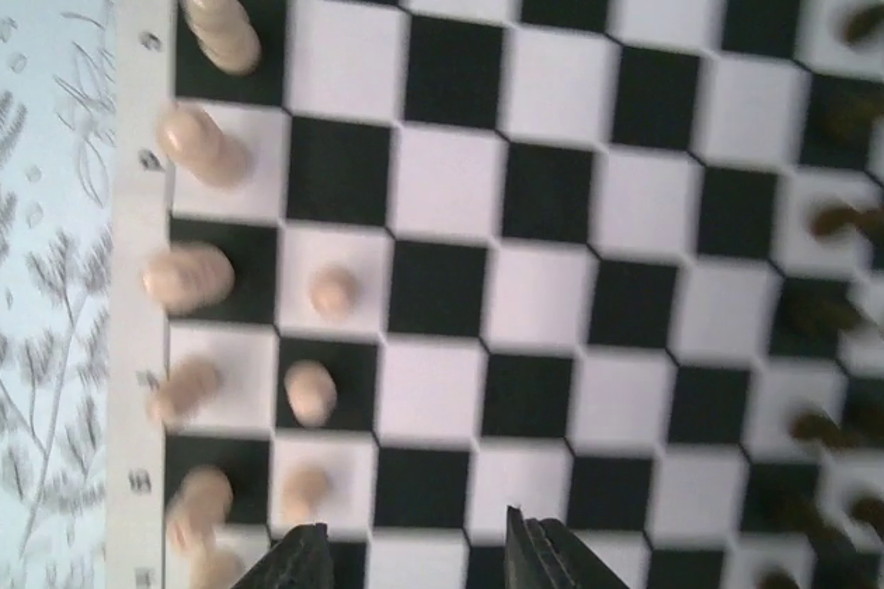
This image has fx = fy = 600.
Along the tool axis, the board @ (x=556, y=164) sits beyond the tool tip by 5.9 inches.
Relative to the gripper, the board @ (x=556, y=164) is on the right.
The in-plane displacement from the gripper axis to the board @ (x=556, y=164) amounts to 1.7 inches to the right and 1.4 inches up.
